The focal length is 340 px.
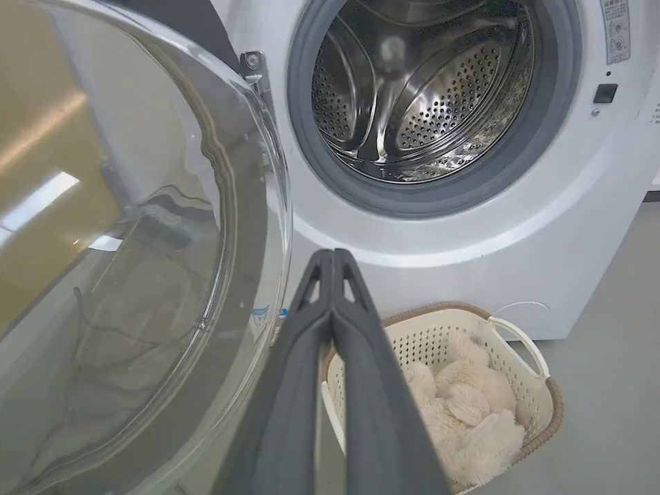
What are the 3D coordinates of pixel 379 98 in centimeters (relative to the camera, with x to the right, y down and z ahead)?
(11.0, -33.5, 74.3)

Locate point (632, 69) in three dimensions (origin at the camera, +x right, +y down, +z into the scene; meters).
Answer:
(0.343, -0.202, 0.349)

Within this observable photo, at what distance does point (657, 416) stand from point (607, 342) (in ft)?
0.503

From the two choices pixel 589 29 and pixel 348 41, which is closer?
pixel 589 29

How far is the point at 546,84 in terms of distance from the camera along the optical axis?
1.246 ft

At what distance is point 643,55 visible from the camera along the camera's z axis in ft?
1.102

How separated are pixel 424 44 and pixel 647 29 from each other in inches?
16.99

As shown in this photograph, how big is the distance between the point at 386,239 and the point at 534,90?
27.7 cm

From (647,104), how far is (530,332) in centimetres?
41.6

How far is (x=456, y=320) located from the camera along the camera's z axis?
0.570 meters

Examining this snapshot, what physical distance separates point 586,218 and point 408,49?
48.3 cm

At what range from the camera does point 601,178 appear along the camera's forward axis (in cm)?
41.7

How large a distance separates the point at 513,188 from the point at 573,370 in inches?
15.86

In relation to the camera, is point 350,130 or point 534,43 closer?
point 534,43

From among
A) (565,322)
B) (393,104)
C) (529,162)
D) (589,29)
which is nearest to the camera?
(589,29)

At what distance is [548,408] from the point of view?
0.427 meters

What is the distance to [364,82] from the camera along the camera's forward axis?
723 mm

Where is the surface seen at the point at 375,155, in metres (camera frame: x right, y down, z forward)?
(0.112, -0.229, 0.826)

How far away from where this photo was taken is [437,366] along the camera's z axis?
595mm

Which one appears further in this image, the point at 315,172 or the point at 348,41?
the point at 348,41

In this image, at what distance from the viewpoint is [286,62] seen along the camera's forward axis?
375mm

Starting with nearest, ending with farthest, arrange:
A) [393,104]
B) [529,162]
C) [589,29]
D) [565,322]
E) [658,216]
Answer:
[589,29], [529,162], [565,322], [393,104], [658,216]

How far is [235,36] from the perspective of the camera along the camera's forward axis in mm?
357
